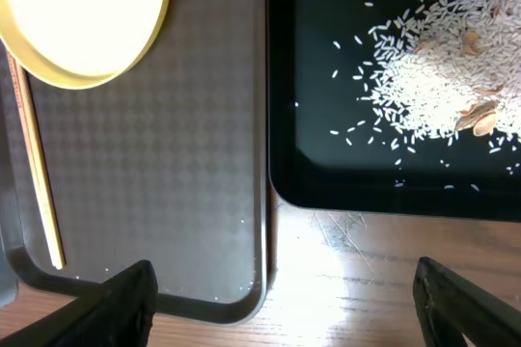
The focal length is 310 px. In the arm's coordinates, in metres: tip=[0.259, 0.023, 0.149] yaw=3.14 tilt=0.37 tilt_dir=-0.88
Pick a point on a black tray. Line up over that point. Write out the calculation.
Black tray: at (330, 174)
Spot straight below the gripper: (327, 189)
Offset right in the picture ≈ 0.002 m
Offset up in the picture ≈ 0.011 m
Picture right, in the arm's axes = (cos(yaw), sin(yaw)) = (cos(3.14), sin(3.14)) = (-1.000, 0.002)
Picture up, in the arm's axes = (-sin(yaw), cos(yaw)) = (-0.002, -1.000)
Move = offset right × picture right + offset up × picture up = 0.002 × (-1.000, 0.002) + 0.011 × (-0.002, -1.000) = (-0.002, -0.011) m
Goal = tip + move = (0.259, 0.023) + (-0.002, -0.011) = (0.257, 0.012) m
Length of the move = √((-0.002)² + (-0.011)²) = 0.011 m
Lined up before moving (within 0.02 m)? 0.011 < 0.02, so yes
